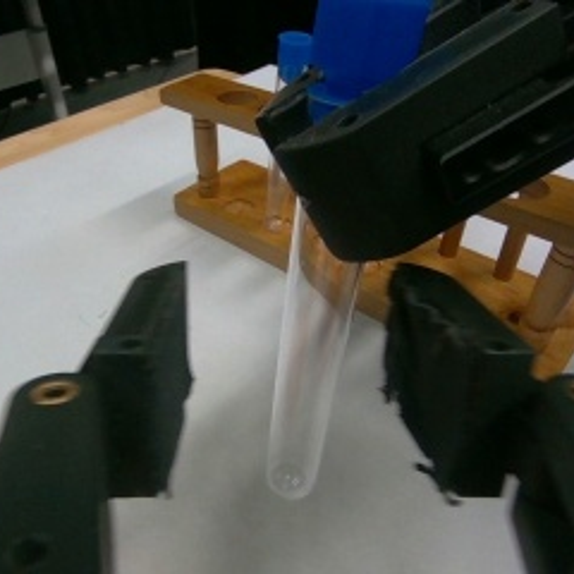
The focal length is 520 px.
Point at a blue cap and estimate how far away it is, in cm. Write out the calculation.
Location: (369, 29)
Endpoints: (314, 55), (417, 55)
Size in pixels = 417 - 314 = 103 px
Real size ~ 1.4 cm
Distance from the camera = focal length * real size / size in pixels = 520 * 1.4 / 103 = 7.1 cm
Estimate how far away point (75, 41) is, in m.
2.14
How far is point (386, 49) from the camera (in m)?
0.07
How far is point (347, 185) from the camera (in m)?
0.07
